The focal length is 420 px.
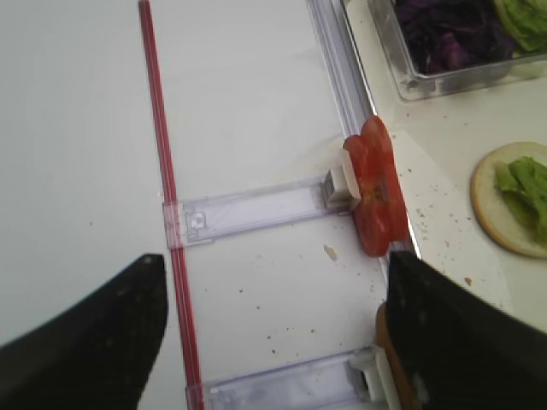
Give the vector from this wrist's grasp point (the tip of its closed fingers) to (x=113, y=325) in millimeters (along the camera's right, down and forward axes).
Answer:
(-34, 1, -35)

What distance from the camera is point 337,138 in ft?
1.217

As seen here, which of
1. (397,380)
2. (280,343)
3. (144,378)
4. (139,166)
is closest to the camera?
(144,378)

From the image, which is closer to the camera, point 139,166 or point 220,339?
point 220,339

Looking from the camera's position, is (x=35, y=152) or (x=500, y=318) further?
(x=35, y=152)

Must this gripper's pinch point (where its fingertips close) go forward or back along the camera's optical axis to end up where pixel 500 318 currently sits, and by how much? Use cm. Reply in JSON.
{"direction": "back", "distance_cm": 4.1}

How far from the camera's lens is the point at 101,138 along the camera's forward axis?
36.8 cm

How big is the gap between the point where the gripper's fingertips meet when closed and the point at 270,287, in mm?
218

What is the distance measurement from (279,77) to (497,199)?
21.2 cm

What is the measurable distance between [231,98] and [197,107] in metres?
0.032

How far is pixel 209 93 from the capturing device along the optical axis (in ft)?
1.255

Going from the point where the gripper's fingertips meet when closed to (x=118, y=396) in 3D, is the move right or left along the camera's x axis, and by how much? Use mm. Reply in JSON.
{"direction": "left", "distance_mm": 34}

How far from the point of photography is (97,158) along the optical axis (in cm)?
36.3

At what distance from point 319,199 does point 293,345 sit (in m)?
0.118

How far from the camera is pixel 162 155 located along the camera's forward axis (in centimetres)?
36.4

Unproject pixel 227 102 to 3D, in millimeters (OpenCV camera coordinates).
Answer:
(-43, -74, 380)

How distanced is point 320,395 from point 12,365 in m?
0.287

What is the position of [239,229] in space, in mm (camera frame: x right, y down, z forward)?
(-29, 37, 346)

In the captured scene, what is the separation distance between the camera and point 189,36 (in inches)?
15.77

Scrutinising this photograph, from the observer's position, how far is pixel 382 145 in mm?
289

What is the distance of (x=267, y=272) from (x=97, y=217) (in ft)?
0.486

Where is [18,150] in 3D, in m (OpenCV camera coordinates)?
(-0.221, -0.029, 0.364)

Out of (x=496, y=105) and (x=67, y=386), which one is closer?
(x=67, y=386)

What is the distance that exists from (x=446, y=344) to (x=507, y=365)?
0.022 meters

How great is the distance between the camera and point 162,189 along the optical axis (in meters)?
0.355

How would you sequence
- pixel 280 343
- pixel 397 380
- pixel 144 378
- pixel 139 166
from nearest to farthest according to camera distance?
pixel 144 378
pixel 397 380
pixel 280 343
pixel 139 166

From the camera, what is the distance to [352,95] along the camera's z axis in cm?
38.3
